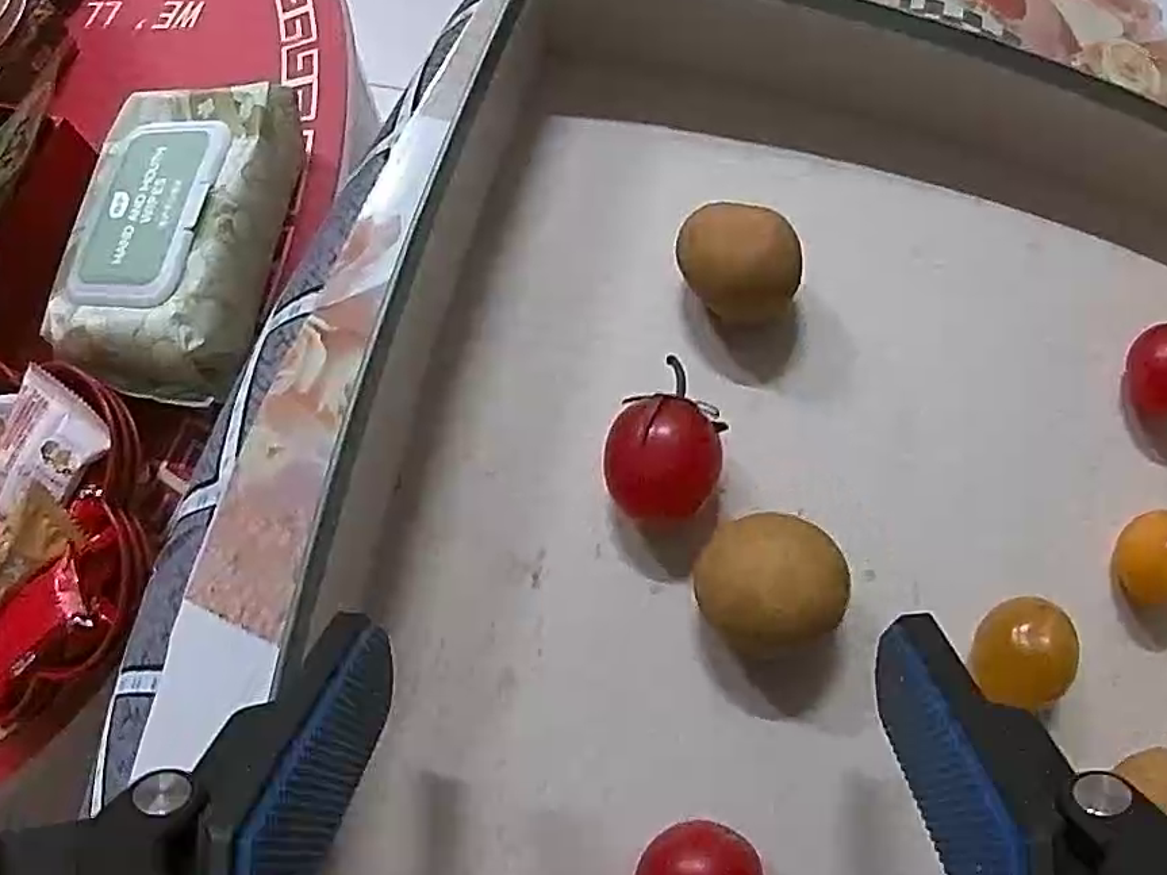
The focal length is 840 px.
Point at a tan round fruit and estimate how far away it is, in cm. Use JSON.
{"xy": [771, 579], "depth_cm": 13.9}
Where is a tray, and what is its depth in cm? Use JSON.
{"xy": [997, 213], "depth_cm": 18.8}
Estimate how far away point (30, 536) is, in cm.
29.4
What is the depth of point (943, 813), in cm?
8.7
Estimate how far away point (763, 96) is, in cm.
19.4
